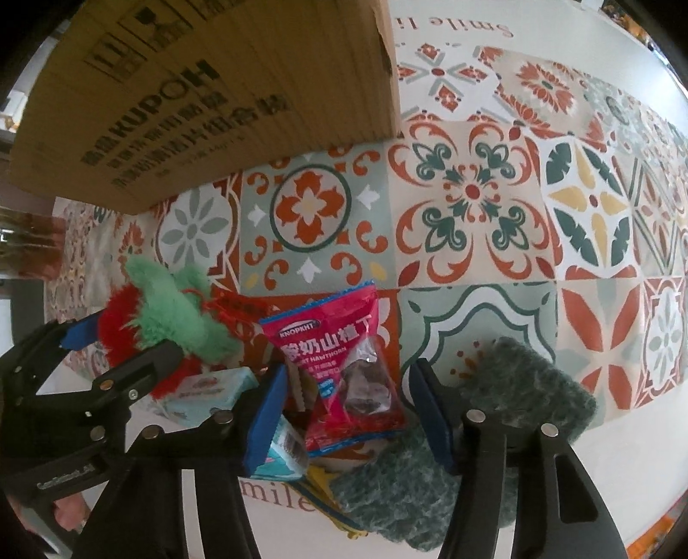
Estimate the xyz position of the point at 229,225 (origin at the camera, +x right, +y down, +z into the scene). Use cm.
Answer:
(-7.6, -4.6, 15.5)

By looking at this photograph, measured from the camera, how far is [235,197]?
0.154 m

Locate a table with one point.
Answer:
(537,86)

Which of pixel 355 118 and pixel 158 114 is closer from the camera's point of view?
pixel 158 114

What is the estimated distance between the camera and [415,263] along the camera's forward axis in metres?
0.131

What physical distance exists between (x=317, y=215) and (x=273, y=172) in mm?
44

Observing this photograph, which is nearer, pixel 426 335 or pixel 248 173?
pixel 426 335

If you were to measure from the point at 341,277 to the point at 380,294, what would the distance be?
2.2 cm

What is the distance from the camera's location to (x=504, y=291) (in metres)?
0.120

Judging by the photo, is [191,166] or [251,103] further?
[191,166]

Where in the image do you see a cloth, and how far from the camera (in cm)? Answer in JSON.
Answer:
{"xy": [473, 202], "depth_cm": 12.4}

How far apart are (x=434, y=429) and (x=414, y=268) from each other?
79 mm

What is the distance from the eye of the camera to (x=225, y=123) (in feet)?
0.314

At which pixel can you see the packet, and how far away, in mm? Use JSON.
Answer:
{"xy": [344, 365], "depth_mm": 111}

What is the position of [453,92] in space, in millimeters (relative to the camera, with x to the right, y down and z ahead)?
(68, -132, 124)

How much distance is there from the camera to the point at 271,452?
108 millimetres

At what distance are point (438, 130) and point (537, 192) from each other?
0.068m

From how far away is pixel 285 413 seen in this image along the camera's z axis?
5.65 inches

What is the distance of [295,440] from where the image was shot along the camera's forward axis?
0.405 ft

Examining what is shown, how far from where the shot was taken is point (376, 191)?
13.5 centimetres
